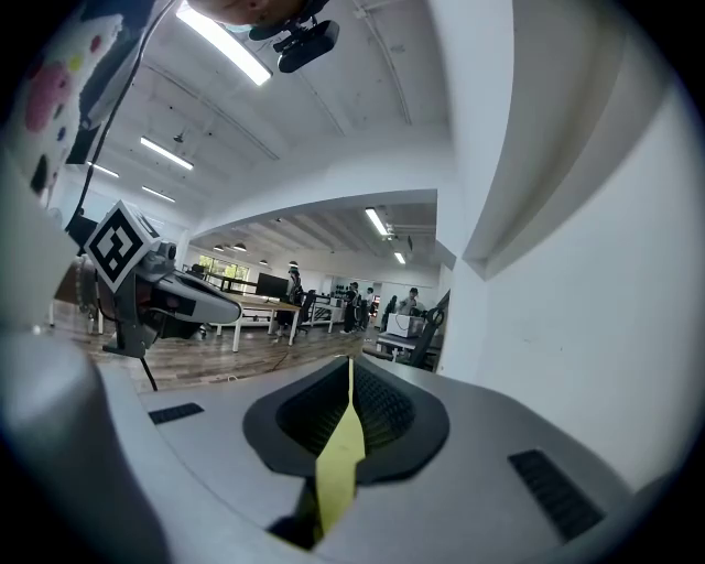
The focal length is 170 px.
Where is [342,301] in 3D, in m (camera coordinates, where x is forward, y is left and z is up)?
(5.076, 0.365, -0.762)

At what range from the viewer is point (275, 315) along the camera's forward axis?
148.19 inches

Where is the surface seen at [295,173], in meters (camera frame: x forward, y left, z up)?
(2.205, 0.875, 1.555)

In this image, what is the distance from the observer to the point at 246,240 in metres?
5.342

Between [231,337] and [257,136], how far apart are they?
3549 mm

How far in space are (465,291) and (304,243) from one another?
5238 mm

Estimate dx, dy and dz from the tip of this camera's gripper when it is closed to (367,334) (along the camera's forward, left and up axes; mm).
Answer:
(5290, -459, -1885)

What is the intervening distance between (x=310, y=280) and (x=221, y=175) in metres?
4.130

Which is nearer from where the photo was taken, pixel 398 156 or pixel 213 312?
pixel 213 312

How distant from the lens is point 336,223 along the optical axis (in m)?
4.833

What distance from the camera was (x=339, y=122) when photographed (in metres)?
1.697

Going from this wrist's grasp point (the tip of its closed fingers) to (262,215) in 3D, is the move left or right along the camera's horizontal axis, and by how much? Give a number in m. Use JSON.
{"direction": "left", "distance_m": 1.512}

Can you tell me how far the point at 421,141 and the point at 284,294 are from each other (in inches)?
120.52

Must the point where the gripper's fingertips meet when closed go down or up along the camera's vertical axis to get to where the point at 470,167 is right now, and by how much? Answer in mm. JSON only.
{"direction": "up", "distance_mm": 597}

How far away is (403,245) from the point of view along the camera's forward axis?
4605 millimetres

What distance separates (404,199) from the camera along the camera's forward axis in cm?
153.2

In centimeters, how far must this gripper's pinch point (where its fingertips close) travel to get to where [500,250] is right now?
94.1

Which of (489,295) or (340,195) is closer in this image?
(489,295)

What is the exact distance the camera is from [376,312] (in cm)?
523.7

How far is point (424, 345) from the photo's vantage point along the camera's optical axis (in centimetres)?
117.2

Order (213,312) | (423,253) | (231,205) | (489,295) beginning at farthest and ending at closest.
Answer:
(423,253), (231,205), (489,295), (213,312)

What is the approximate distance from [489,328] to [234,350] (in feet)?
9.459

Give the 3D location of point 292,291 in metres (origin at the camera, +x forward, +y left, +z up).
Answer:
(3.351, 1.282, -0.309)

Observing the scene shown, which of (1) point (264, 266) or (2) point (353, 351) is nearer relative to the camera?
(2) point (353, 351)

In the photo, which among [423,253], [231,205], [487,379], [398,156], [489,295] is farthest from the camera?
[423,253]

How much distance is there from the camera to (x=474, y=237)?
696 mm

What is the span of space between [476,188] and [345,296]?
15.474ft
